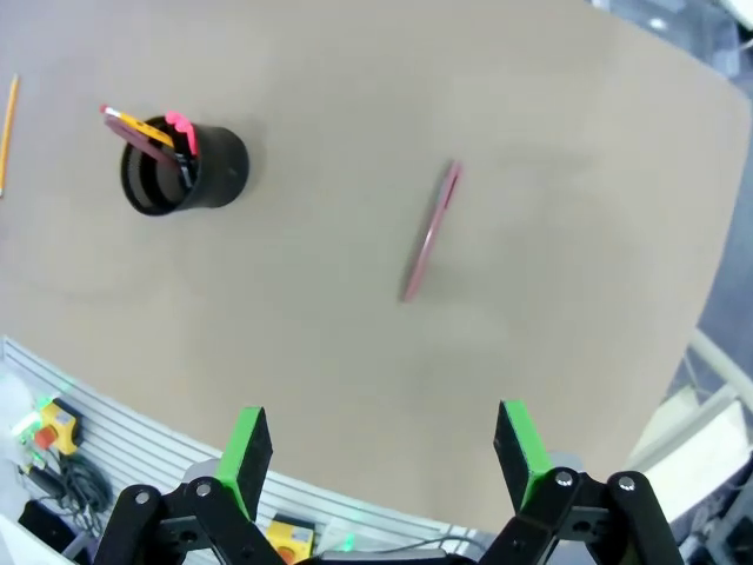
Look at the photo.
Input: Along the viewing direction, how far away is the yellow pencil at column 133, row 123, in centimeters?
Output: 28.7
